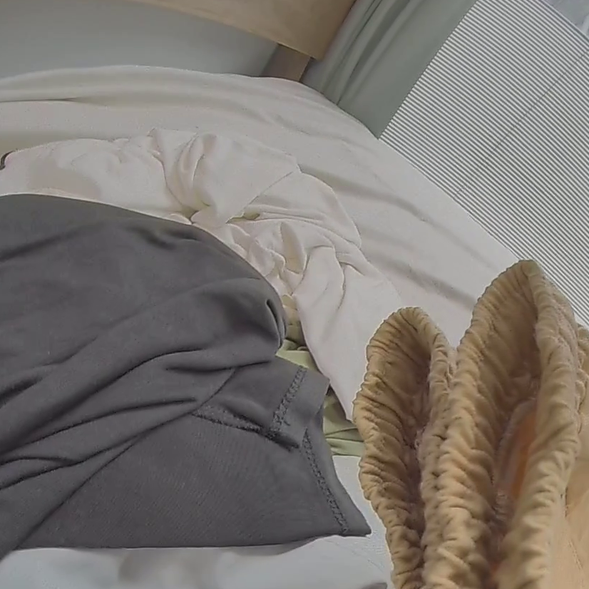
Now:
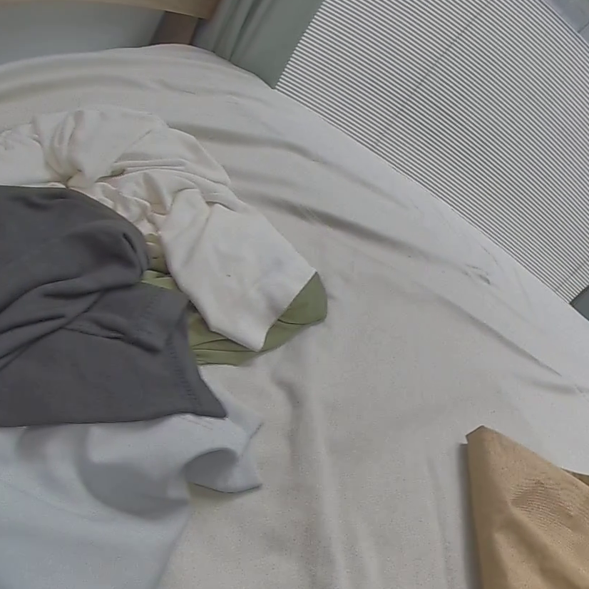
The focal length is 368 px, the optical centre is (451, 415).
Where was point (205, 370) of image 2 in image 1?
[338, 466]
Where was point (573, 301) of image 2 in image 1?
out of view
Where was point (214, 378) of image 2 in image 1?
[348, 478]
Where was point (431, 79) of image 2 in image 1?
[530, 146]
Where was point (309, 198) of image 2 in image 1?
[424, 263]
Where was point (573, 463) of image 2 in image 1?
out of view
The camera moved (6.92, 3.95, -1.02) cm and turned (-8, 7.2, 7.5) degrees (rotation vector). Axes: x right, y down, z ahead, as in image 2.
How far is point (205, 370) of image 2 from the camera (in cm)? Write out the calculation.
Match in image 1: (338, 466)
Lens distortion: too large to triangulate
Depth by eye ≈ 21.2 cm
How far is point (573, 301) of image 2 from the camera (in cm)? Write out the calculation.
Match in image 1: out of view, so can't triangulate
Depth by eye ≈ 146.1 cm
